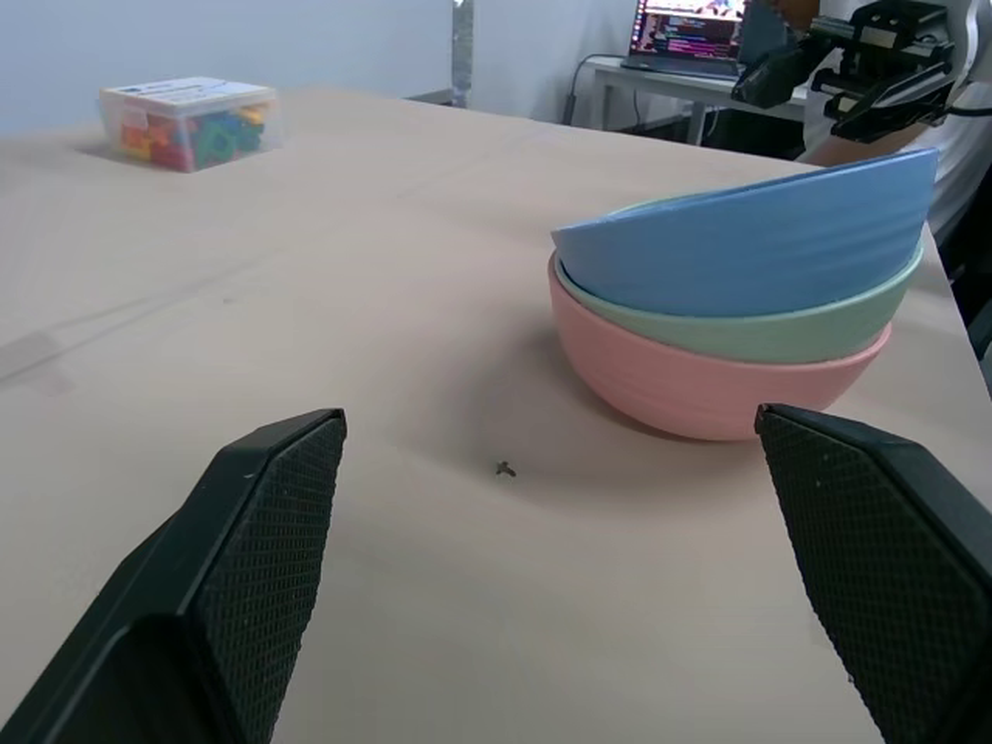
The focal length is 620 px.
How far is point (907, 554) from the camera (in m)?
0.07
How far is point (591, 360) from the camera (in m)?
0.23
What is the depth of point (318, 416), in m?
0.09
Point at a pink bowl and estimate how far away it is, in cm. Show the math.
Position in the image: (687, 394)
Endpoints: (560, 335), (844, 391)
Apparent span = sqrt((844 - 560)**2 + (391 - 335)**2) = 289 px
True span ~ 10.6 cm
Depth = focal length * true span / apparent span = 620 * 10.6 / 289 = 22.7 cm
